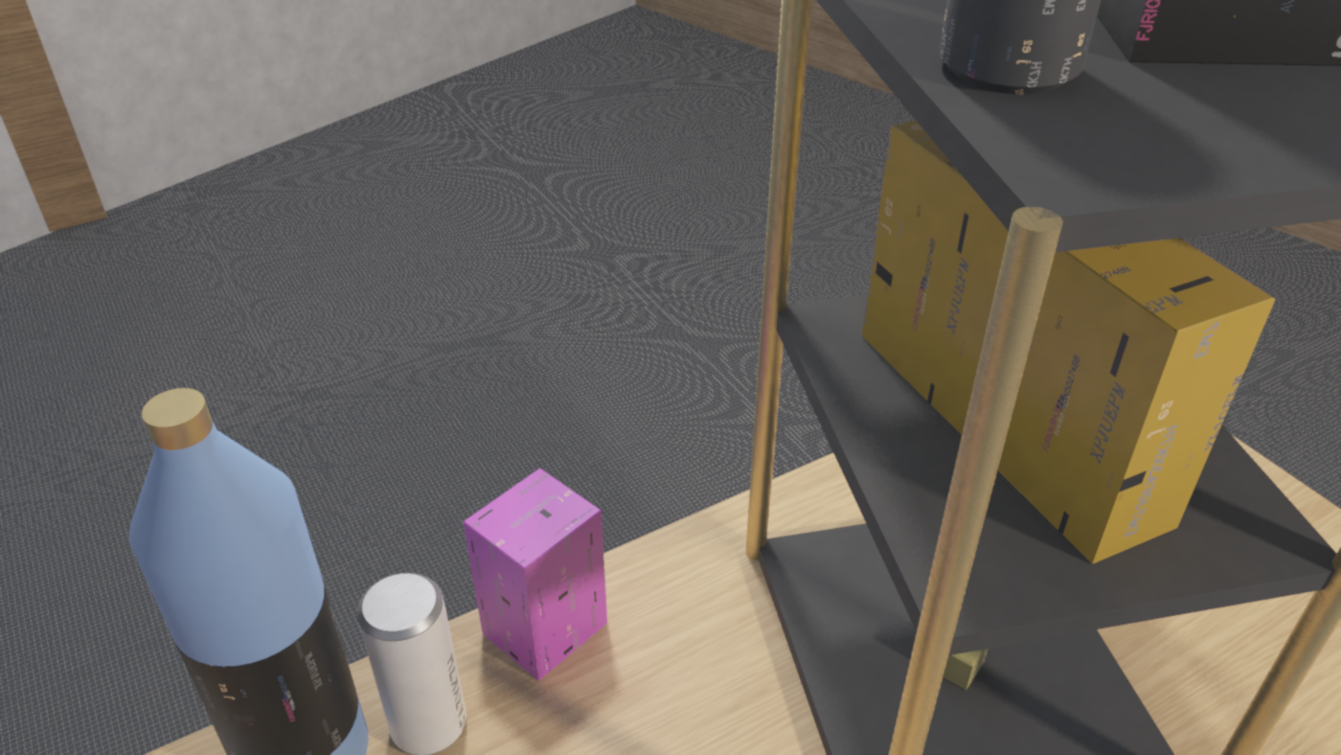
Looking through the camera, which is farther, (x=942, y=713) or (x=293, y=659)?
(x=942, y=713)

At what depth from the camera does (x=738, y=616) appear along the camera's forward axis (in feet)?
2.76

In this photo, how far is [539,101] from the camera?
11.634 ft

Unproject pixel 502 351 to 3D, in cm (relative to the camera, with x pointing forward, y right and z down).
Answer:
(252.8, -38.8, -6.1)

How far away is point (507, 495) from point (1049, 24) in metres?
0.48

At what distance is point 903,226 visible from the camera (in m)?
0.63

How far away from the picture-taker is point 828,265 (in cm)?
280.4

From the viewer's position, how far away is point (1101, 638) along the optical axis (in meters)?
0.81

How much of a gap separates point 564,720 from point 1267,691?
444 millimetres

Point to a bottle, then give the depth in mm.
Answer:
(241, 589), 587 mm

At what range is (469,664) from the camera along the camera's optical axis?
2.646ft

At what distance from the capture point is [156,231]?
292.9 cm

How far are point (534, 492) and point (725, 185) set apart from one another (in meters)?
2.45

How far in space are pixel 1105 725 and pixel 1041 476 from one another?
0.903ft

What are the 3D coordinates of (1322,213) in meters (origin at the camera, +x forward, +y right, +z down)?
(0.400, 0.238, -0.060)

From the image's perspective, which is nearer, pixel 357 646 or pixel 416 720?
pixel 416 720

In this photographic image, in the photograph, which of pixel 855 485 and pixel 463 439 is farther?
pixel 463 439

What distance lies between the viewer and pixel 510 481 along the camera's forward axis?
2200 mm
